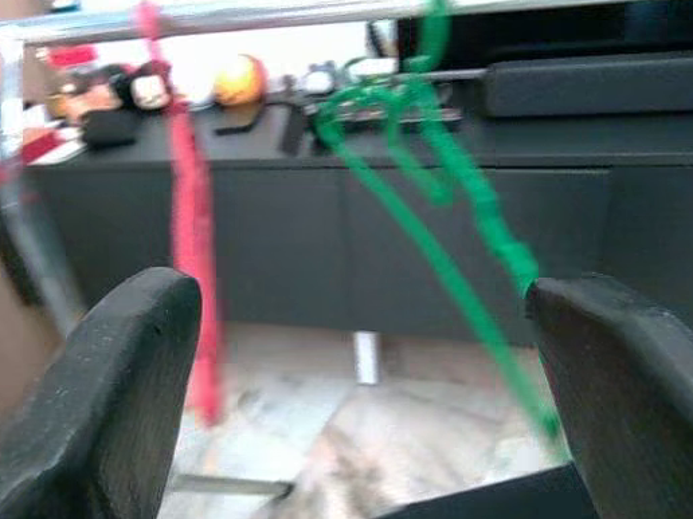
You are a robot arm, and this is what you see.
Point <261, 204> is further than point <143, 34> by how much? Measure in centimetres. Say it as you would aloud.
fifty-six centimetres
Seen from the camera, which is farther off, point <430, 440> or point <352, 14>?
point <430, 440>
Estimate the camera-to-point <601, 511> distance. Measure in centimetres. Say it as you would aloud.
eight centimetres
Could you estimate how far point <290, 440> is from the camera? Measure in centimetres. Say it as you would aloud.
one hundred nine centimetres
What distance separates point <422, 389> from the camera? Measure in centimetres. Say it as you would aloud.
one hundred eighteen centimetres
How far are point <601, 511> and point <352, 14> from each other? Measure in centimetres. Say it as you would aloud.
twenty-eight centimetres
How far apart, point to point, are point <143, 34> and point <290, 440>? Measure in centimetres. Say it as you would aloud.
ninety centimetres
